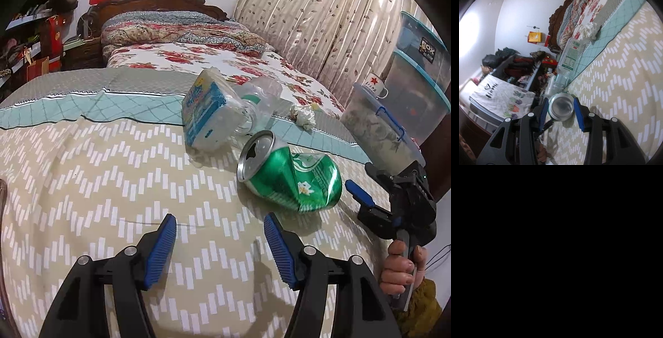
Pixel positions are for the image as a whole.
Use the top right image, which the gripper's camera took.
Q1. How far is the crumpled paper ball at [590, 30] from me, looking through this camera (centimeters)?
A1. 16.5

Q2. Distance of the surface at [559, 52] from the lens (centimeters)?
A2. 210.4

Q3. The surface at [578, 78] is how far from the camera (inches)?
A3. 8.7

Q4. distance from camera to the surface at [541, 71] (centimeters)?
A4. 204.8

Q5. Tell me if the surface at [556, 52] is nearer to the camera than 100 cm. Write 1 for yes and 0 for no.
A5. 0

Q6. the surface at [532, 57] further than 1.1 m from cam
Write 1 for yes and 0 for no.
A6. 1

